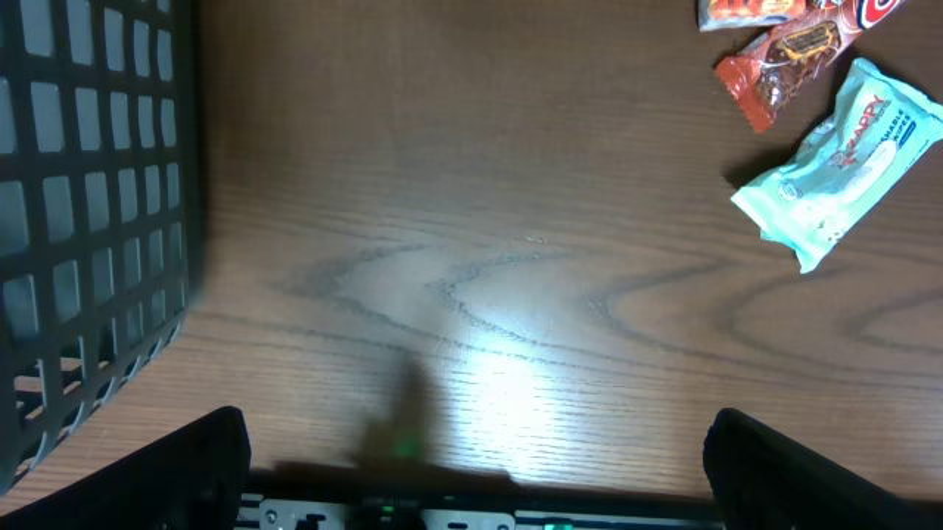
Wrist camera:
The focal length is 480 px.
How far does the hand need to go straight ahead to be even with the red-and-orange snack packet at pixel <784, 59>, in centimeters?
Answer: Approximately 24.5cm.
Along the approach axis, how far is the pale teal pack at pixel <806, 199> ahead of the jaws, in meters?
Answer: Approximately 0.210m.
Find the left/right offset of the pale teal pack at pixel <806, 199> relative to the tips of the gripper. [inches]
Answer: Right by 8.0in.
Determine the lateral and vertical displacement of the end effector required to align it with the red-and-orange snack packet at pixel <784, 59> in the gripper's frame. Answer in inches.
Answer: Right by 7.5in and up by 2.3in.
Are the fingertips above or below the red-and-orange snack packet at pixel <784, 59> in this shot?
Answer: Below.
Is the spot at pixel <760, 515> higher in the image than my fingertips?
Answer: No.
